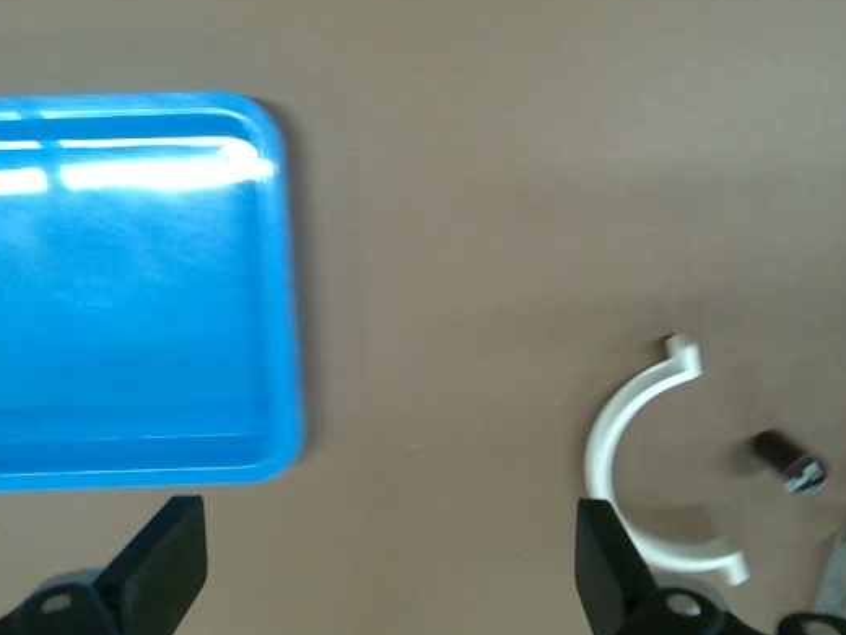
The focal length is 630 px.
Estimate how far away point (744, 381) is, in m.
0.470
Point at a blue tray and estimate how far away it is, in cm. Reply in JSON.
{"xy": [101, 292], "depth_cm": 44.0}
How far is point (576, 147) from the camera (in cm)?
43.4
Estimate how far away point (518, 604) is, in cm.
49.6
